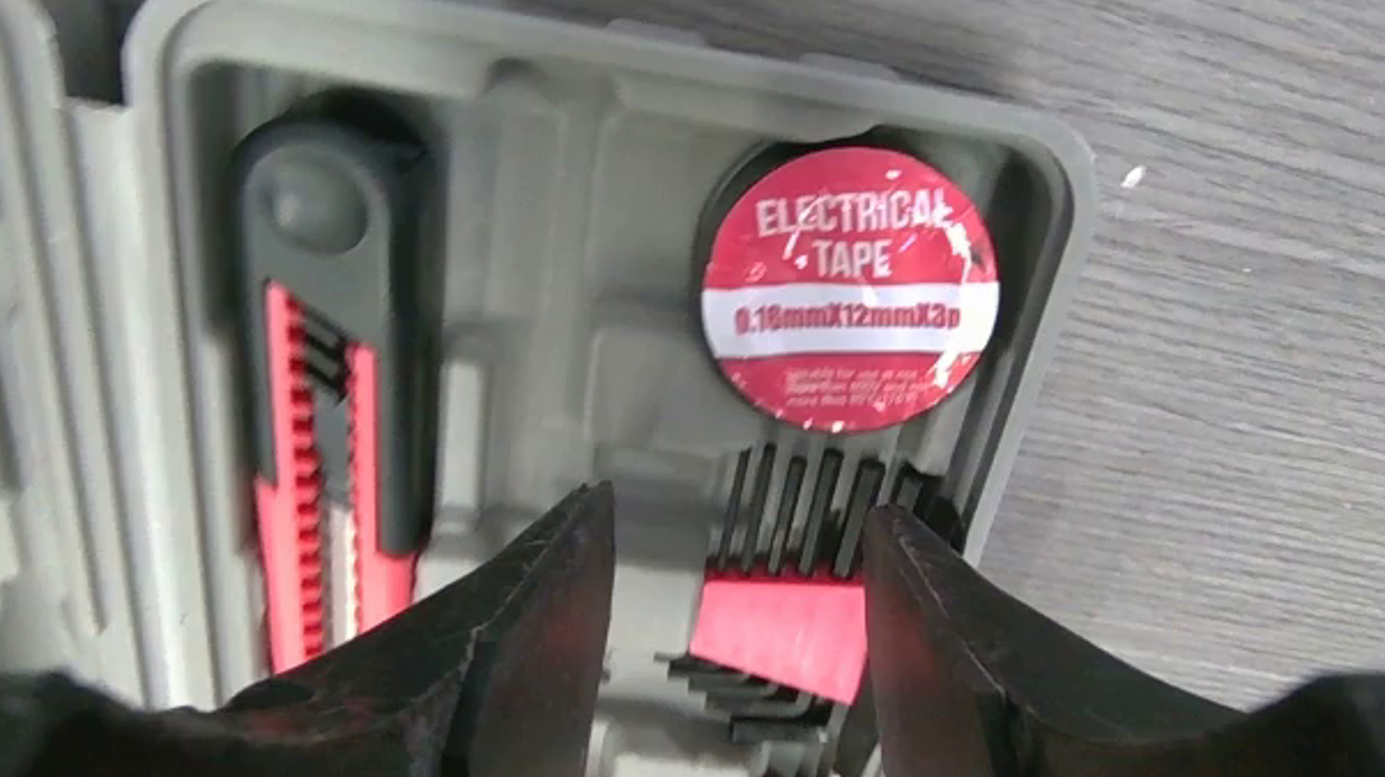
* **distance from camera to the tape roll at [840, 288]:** 14 cm
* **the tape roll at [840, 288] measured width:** 4 cm
